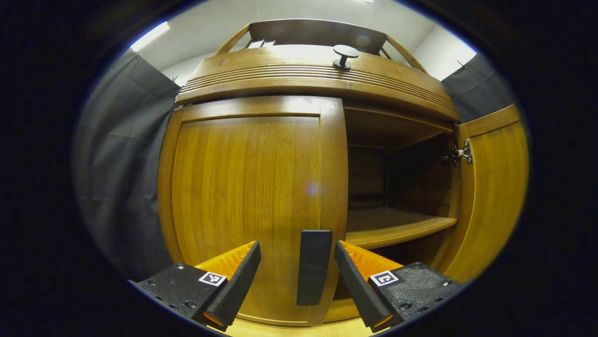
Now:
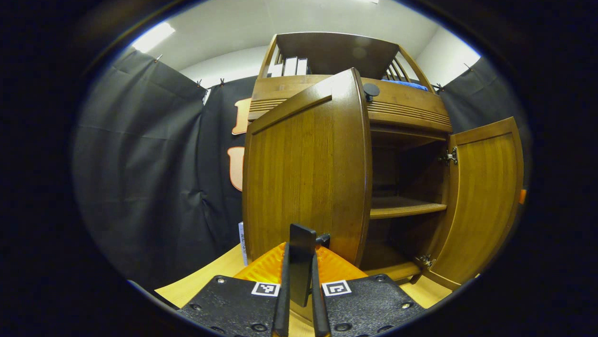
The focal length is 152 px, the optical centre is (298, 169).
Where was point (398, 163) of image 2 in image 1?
[385, 166]
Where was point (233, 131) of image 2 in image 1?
hidden
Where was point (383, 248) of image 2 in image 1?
hidden
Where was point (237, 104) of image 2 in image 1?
hidden
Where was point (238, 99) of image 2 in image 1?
hidden
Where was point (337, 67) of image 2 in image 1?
hidden
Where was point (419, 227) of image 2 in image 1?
[415, 246]
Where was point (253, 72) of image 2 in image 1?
hidden
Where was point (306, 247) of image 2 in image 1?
on the gripper
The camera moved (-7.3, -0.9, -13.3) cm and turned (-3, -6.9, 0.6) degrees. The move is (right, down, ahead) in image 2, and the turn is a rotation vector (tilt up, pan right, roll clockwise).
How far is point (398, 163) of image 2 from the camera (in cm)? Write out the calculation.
Same point in image 1: (385, 166)
Lens distortion: too large to triangulate
Estimated depth ≈ 61.8 cm
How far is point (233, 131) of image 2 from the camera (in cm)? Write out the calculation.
Same point in image 1: hidden, so can't triangulate
Estimated depth ≈ 93.2 cm
